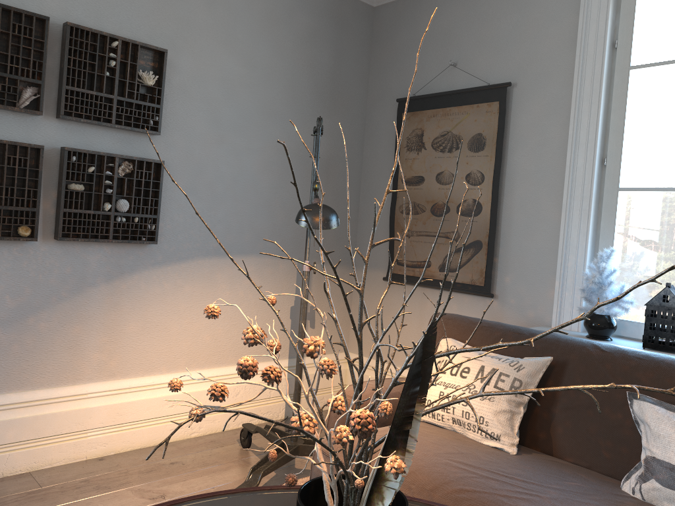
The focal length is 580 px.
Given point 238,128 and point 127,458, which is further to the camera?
point 238,128

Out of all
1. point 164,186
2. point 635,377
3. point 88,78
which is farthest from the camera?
point 164,186

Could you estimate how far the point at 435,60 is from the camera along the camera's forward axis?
3468mm

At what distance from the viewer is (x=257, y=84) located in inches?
130

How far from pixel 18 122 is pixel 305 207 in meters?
1.43

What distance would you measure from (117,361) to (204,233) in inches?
30.7

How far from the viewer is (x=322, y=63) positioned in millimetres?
3593

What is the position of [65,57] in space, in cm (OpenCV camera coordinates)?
(-118, -83, 254)

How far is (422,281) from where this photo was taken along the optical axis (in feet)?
2.76

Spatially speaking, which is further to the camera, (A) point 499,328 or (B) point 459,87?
(B) point 459,87

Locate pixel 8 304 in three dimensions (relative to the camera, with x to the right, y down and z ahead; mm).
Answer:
(-1420, 240, 2526)

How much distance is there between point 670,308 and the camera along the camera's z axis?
2.37 metres

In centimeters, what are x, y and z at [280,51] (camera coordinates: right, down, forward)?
(-33, -115, 338)

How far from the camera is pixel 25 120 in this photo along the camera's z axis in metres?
2.51

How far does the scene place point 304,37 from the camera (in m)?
3.49

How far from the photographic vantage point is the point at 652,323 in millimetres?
2405

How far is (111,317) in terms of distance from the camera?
2835mm

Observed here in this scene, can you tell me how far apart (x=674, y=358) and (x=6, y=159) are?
104 inches

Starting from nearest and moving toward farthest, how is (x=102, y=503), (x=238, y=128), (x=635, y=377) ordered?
(x=635, y=377), (x=102, y=503), (x=238, y=128)

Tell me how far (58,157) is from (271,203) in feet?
3.91

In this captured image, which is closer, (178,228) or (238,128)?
(178,228)

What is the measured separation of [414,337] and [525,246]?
903 millimetres

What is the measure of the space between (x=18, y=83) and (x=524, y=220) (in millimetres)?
2421
